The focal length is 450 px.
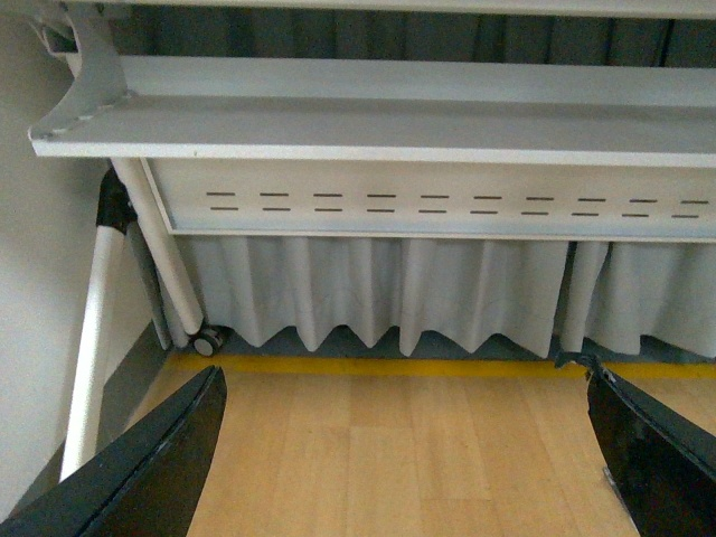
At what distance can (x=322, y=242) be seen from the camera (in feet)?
2.931

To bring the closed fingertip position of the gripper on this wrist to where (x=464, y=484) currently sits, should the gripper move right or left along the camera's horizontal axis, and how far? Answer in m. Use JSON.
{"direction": "right", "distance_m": 0.164}

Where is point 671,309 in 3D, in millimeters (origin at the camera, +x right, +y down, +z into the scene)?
(633, 69, 891)

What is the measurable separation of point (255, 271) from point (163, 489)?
0.862 m

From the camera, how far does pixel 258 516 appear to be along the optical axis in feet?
2.171

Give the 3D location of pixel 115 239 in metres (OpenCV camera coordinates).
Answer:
(-0.368, -0.053, 0.676)

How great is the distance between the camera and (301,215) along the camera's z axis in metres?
0.807

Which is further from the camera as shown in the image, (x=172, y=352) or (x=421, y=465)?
(x=172, y=352)

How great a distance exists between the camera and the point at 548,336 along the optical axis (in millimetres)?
876

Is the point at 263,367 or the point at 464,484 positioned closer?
the point at 464,484

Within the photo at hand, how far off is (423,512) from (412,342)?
34.4 cm

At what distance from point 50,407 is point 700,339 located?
3.719 feet

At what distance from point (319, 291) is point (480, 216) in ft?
1.163

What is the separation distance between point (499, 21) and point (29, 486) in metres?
0.990

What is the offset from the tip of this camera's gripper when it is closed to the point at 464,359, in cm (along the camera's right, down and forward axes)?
(22.3, 16.2, 86.3)

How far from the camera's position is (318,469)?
0.736 meters

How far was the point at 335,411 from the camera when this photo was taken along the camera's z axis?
83.6 centimetres

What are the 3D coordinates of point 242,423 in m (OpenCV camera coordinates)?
(-0.208, 0.268, 0.804)

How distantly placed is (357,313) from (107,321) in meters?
0.469

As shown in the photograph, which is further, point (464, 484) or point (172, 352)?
point (172, 352)

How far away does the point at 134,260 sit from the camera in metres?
0.881

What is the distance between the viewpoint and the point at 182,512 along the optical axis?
0.082 metres

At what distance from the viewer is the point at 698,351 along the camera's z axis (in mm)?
852

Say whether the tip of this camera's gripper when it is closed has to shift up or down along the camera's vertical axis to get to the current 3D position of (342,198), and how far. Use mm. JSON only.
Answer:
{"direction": "up", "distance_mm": 157}

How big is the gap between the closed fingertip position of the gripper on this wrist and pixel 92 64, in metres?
0.698
